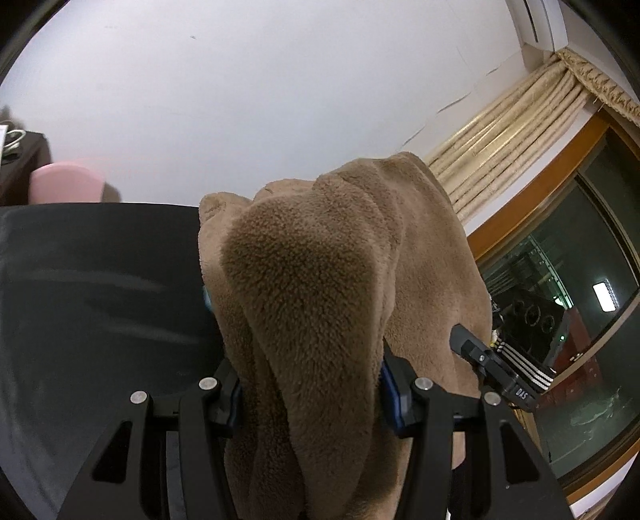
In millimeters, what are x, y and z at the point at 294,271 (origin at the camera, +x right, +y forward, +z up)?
(-6, 74, 0)

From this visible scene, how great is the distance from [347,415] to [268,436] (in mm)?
31

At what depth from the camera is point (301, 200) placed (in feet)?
0.271

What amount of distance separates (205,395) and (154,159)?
2.873 ft

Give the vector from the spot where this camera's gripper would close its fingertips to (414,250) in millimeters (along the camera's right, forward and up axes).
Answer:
(62, 15, 49)

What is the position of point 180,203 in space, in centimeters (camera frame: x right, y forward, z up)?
(-53.3, 84.2, 27.7)

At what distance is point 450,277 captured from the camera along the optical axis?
15.9 cm

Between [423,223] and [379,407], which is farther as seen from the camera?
[423,223]

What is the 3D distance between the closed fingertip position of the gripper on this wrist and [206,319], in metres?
0.217

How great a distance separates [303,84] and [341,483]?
0.910m

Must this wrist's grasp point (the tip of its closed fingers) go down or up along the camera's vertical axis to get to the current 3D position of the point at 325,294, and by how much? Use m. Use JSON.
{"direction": "up", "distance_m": 0.028}

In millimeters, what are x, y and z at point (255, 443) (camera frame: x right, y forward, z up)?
(-24, 81, -70)

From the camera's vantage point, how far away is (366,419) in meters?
0.079

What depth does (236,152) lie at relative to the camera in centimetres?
78.0

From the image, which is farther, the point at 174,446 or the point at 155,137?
the point at 155,137

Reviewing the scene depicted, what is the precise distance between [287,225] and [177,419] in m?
0.077

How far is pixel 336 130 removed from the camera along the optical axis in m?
0.849

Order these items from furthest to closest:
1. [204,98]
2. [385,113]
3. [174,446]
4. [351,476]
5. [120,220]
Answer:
1. [385,113]
2. [204,98]
3. [120,220]
4. [174,446]
5. [351,476]

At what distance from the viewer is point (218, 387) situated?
0.251ft

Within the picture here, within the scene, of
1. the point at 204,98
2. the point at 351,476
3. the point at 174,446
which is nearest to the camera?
the point at 351,476

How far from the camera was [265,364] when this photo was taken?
81mm

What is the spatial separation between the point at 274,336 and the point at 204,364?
0.230 metres

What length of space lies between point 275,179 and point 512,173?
1133 mm

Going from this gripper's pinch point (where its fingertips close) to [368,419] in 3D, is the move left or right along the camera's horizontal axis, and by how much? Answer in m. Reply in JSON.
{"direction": "right", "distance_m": 0.020}

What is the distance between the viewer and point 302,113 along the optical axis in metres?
0.737

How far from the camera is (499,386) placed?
12.7 cm

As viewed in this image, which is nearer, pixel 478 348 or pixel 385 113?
pixel 478 348
